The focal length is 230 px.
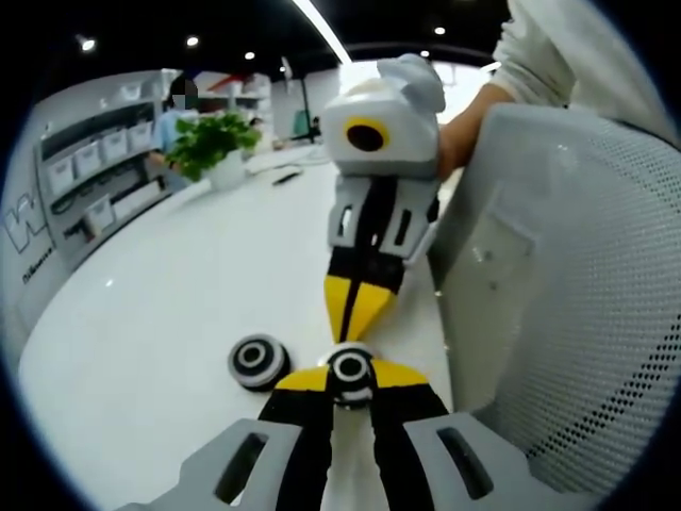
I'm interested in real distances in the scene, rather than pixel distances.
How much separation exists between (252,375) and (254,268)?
0.156 metres

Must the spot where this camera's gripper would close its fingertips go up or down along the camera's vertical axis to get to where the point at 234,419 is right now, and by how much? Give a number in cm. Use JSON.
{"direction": "down", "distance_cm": 4.6}

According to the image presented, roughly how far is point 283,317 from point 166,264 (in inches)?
10.86

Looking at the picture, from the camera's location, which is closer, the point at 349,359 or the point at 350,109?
the point at 350,109

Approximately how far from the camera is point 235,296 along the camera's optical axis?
215 millimetres

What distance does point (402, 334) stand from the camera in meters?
0.160

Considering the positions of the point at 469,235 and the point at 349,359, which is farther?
the point at 469,235

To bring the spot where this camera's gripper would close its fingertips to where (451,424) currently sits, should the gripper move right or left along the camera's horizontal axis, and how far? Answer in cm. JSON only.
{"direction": "right", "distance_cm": 3.1}

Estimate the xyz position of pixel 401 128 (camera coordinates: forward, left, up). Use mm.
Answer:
(107, -31, 74)

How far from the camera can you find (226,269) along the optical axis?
0.849 feet

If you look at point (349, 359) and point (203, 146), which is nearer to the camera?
point (349, 359)

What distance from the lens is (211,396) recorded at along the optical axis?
0.399 ft

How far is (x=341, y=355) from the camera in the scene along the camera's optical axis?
13.0 centimetres

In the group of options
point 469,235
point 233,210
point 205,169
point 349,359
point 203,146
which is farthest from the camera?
point 205,169

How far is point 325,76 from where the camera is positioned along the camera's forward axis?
385.4 cm

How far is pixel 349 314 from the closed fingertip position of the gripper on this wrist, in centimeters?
4.1

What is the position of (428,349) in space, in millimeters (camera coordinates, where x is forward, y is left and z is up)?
(146, -59, -63)

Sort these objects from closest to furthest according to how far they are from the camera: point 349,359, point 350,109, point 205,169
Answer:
point 350,109
point 349,359
point 205,169

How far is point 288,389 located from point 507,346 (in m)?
0.147

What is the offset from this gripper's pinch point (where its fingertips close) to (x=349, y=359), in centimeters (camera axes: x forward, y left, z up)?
(1.1, 0.2, 0.0)

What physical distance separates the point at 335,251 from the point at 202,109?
3.633m

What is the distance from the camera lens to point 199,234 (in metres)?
0.377

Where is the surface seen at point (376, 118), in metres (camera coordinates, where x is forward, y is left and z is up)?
(0.106, -0.016, 0.078)

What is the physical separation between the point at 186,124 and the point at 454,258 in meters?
0.877

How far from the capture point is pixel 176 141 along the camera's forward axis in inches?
21.52

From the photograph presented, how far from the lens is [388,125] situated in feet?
0.352
